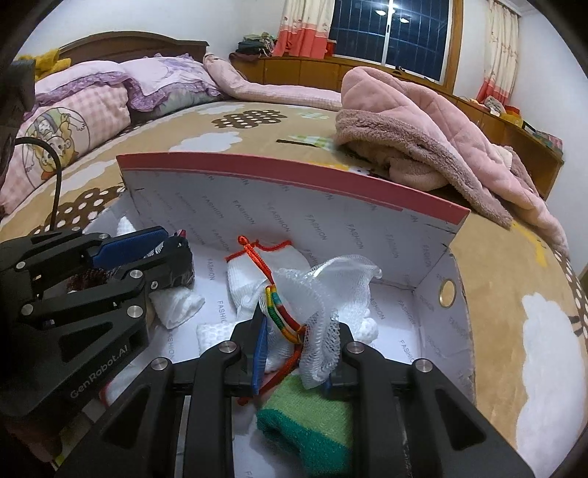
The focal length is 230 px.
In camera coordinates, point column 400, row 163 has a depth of 30.7 centimeters.
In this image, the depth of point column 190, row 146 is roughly 40.8 centimeters.
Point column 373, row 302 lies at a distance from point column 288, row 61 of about 238.9 centimeters.
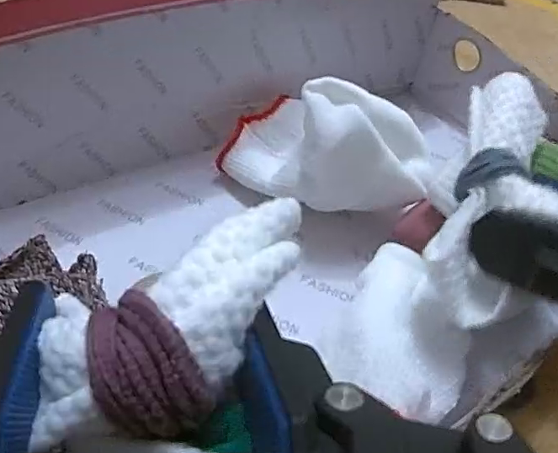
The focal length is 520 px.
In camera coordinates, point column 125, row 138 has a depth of 20.2 centimeters.
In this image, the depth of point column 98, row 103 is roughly 18.5 centimeters.
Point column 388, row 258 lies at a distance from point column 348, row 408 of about 8.8 centimeters.
